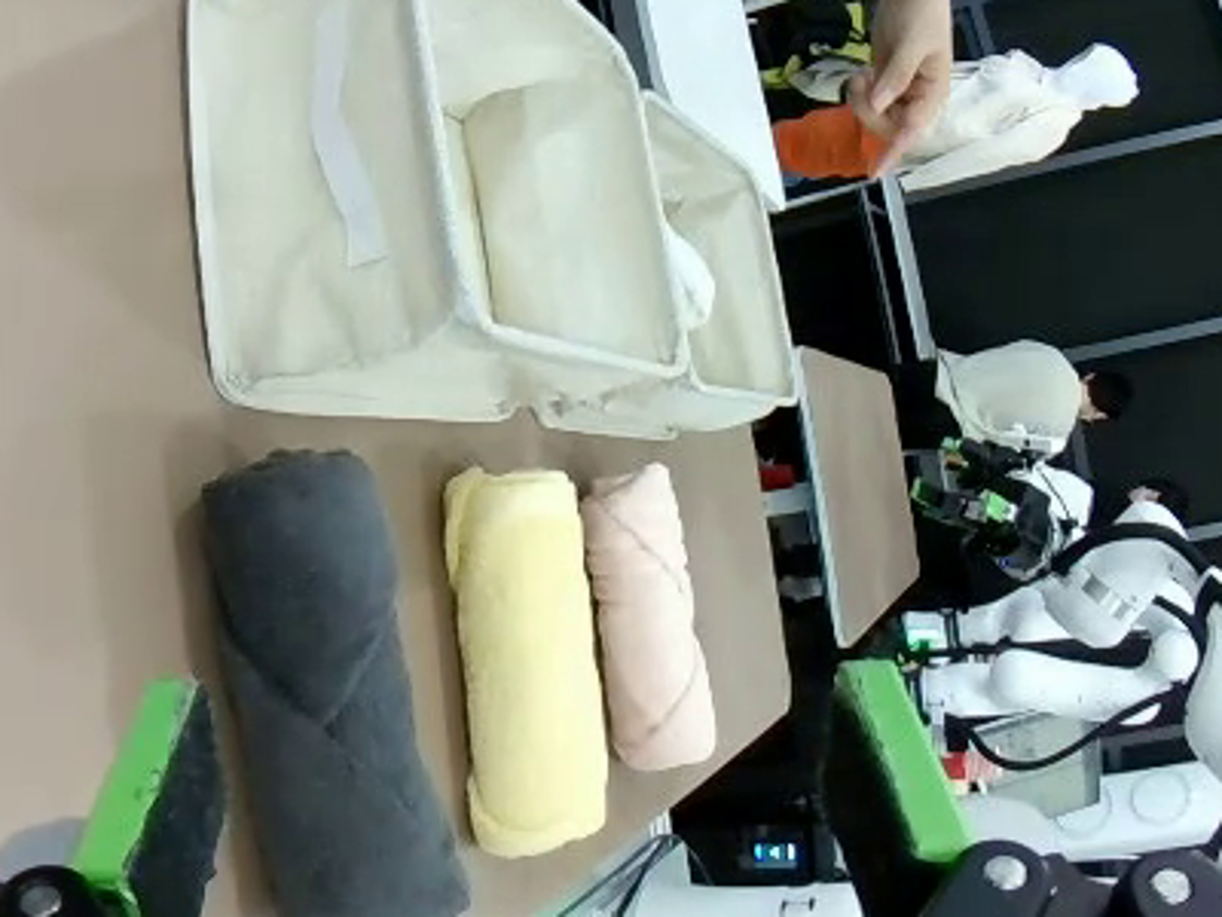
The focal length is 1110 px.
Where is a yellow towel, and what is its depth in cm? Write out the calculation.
Location: (514, 539)
Opposite edges: (510, 474), (544, 852)
Size in the image = sqrt((544 - 510)^2 + (852 - 474)^2) = 380 px
Physical size: about 20.7 cm
Depth = focal length * physical size / size in the image = 1110 * 20.7 / 380 = 60.5 cm
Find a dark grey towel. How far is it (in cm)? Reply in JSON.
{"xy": [358, 845], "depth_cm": 40.8}
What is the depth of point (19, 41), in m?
0.410
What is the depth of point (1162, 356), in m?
3.952
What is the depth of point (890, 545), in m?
2.608
